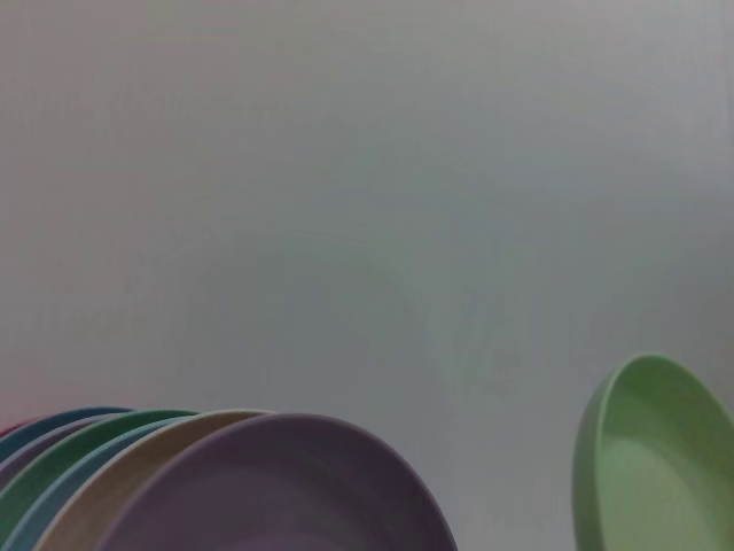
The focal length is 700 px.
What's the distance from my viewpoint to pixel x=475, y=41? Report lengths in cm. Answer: roughly 66.5cm
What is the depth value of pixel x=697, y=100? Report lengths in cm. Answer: roughly 81.5cm
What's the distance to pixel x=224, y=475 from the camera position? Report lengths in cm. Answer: roughly 28.6cm
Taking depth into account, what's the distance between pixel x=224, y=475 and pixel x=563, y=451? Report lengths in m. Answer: roughly 0.469m
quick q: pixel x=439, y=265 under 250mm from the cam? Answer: no
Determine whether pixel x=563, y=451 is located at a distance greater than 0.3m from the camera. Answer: yes
